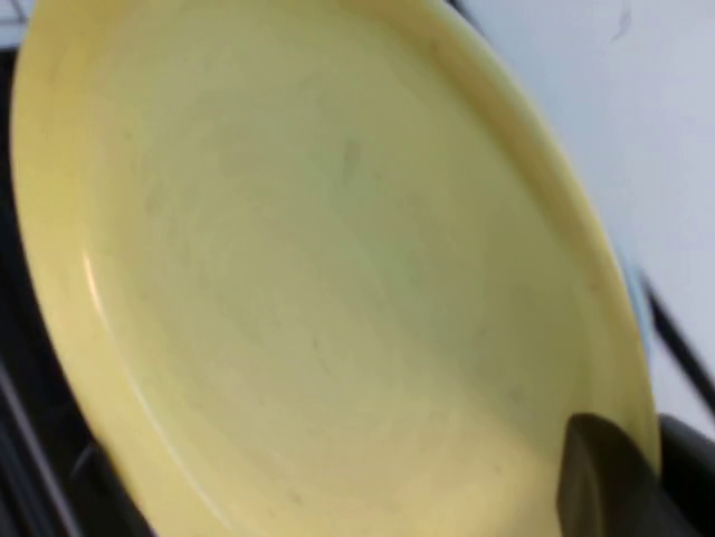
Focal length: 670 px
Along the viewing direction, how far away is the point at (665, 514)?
I'd estimate 8.2 centimeters.
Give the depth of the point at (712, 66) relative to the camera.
It's 30.9 centimeters away.
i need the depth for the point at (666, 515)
It's about 8.2 centimeters away.
